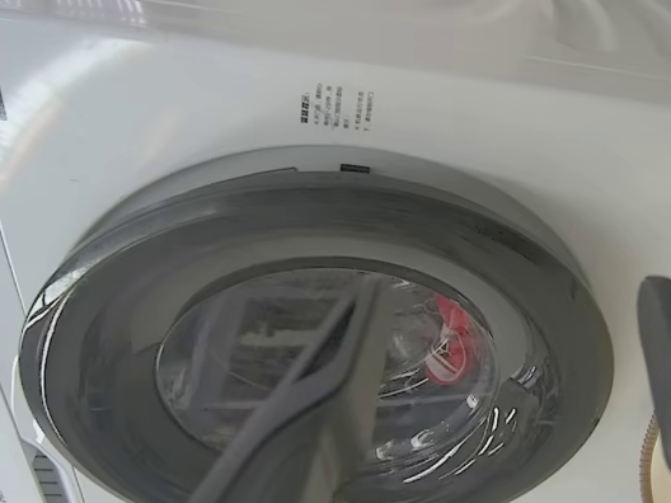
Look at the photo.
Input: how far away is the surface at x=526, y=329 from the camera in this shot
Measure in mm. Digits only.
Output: 500
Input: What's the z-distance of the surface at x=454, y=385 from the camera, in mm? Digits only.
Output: 676
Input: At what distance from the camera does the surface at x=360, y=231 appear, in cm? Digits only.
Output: 44.4
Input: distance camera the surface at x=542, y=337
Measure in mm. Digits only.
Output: 496
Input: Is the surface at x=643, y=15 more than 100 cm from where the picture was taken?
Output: no
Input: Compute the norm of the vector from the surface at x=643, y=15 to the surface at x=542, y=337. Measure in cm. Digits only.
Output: 38.2
